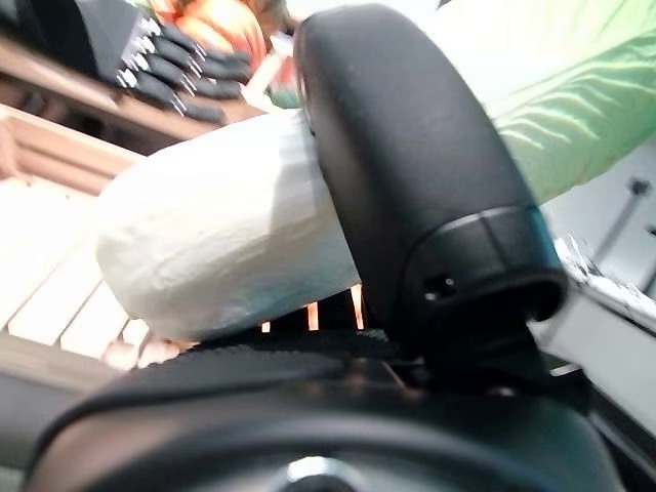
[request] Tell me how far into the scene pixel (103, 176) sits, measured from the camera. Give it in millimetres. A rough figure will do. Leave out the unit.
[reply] 619
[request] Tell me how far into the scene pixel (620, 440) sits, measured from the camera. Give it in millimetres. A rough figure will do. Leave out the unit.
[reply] 1121
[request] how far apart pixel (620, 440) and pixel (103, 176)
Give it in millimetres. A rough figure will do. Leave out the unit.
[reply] 1831
